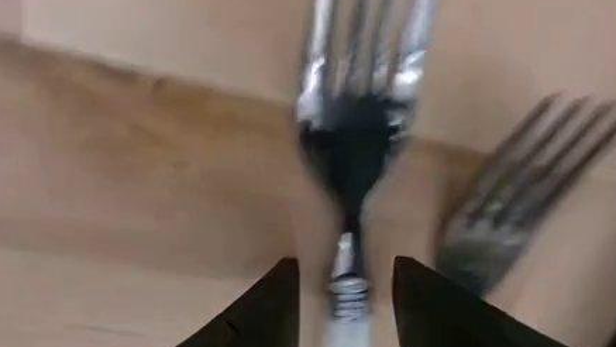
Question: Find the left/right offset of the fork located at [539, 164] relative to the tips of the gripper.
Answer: right by 1.6 in

